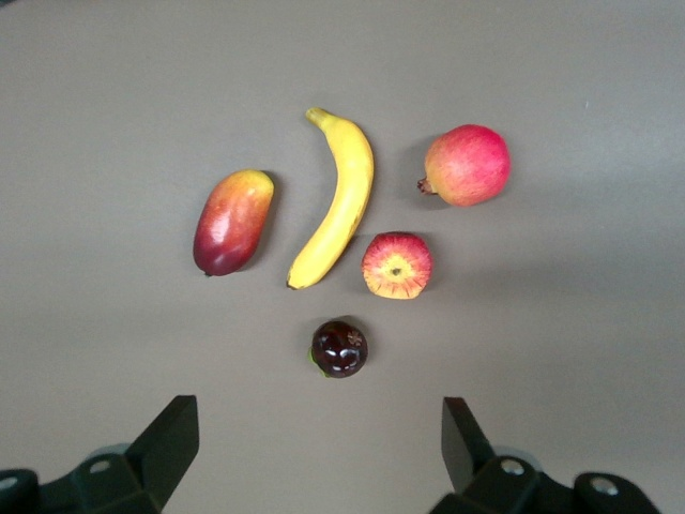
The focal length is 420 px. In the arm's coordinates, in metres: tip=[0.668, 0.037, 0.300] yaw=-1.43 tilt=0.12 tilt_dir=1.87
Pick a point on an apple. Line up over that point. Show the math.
Apple: at (398, 259)
Where the gripper would land: (370, 287)
Offset right in the image ≈ 0.032 m
Offset up in the image ≈ 0.038 m
Image right, in the arm's axes = (cos(yaw), sin(yaw)) = (cos(-1.43), sin(-1.43)) = (0.140, -0.990)
Image up, in the arm's axes = (-sin(yaw), cos(yaw)) = (0.990, 0.140)
Move = offset right * image right + offset up * image up = 0.032 * (0.140, -0.990) + 0.038 * (0.990, 0.140) = (0.042, -0.026) m
Target = tip + move = (0.668, 0.037) + (0.042, -0.026) = (0.710, 0.011) m
Length of the move = sqrt(0.042^2 + (-0.026)^2) = 0.049 m
Lined up before the move (within 0.02 m)? 0.049 >= 0.02, so no
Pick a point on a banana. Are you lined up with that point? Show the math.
Banana: at (350, 149)
Where the gripper would land: (370, 287)
Offset right in the image ≈ -0.014 m
Offset up in the image ≈ 0.145 m
Image right, in the arm's axes = (cos(yaw), sin(yaw)) = (cos(-1.43), sin(-1.43)) = (0.140, -0.990)
Image up, in the arm's axes = (-sin(yaw), cos(yaw)) = (0.990, 0.140)
Move = offset right * image right + offset up * image up = -0.014 * (0.140, -0.990) + 0.145 * (0.990, 0.140) = (0.142, 0.034) m
Target = tip + move = (0.668, 0.037) + (0.142, 0.034) = (0.810, 0.071) m
Length of the move = sqrt(0.142^2 + 0.034^2) = 0.146 m
Lined up (within 0.02 m)? 0.146 >= 0.02, so no
